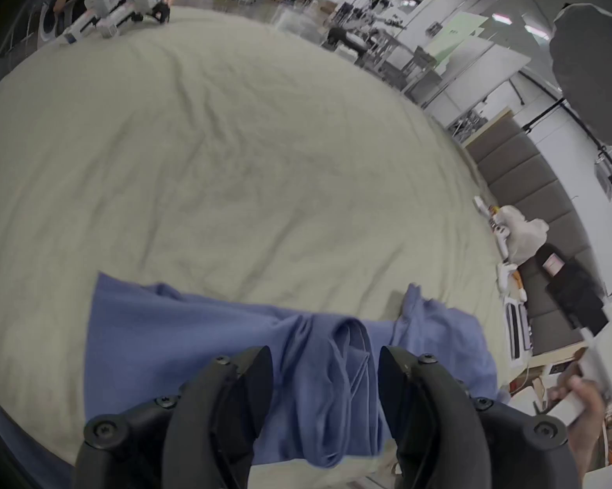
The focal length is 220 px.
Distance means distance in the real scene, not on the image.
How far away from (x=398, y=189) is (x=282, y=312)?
0.992 feet

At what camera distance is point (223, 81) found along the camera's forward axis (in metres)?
0.286

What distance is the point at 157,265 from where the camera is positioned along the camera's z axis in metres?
0.153

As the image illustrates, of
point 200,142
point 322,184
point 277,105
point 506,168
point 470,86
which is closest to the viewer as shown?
point 200,142

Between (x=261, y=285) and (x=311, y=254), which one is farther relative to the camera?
(x=311, y=254)

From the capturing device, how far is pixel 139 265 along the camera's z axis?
14.5 cm

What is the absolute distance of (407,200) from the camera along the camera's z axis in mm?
359

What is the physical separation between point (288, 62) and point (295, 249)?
19.98 inches

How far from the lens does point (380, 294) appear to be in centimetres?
24.1

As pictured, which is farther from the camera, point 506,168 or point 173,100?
point 506,168

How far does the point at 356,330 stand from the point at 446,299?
0.214m

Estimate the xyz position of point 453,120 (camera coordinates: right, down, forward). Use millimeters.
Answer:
(1763, -1563, 2041)

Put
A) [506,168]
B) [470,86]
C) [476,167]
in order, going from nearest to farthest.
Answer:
[506,168]
[476,167]
[470,86]

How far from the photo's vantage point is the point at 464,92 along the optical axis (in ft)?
6.248

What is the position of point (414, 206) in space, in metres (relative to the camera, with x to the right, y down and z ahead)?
(0.194, -0.070, 0.363)

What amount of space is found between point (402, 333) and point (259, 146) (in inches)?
10.75

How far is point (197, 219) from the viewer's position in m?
0.184

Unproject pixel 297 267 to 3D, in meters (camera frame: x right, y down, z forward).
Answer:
(-0.009, 0.022, 0.208)

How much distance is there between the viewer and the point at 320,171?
284mm

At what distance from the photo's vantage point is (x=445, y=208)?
0.436 meters

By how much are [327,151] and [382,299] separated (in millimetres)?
223

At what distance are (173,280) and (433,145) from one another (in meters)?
0.795
